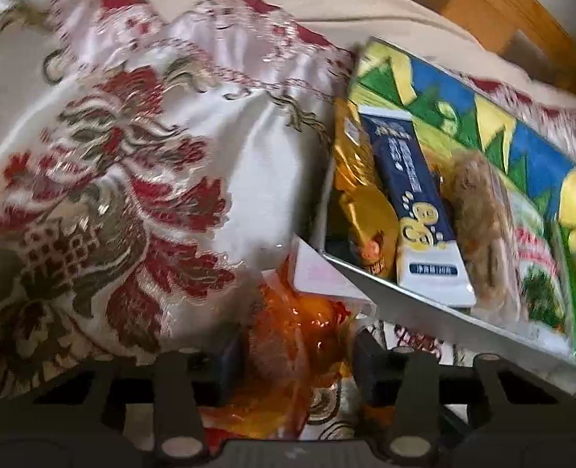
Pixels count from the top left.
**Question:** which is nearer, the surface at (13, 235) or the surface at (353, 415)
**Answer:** The surface at (13, 235).

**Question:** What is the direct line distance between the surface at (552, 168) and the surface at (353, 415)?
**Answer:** 35.7 cm.

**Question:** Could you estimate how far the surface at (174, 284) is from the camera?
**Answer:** 15.2 cm.

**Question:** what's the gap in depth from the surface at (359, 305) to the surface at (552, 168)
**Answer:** 20.6 cm.

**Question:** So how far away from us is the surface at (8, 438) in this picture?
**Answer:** 5.1 cm.

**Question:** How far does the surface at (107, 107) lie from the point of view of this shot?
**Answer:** 17.5 cm.

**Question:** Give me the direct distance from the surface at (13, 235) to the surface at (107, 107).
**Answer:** 9.1 cm.

